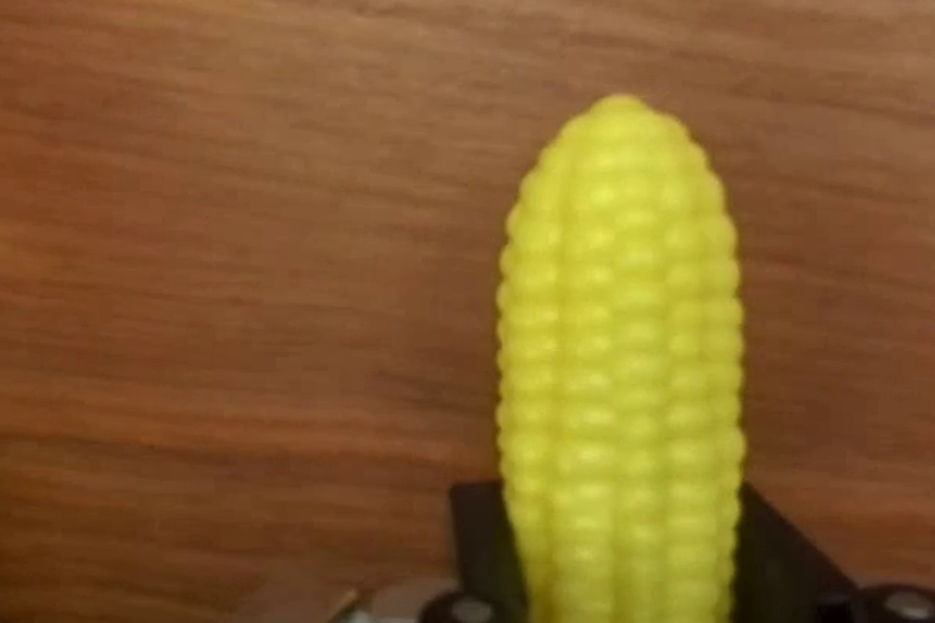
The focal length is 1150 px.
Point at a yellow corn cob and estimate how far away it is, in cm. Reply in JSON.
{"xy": [620, 305], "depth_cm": 14.6}
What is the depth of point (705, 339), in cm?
14.9
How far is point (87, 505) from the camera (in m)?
0.195
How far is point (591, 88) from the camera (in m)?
0.175
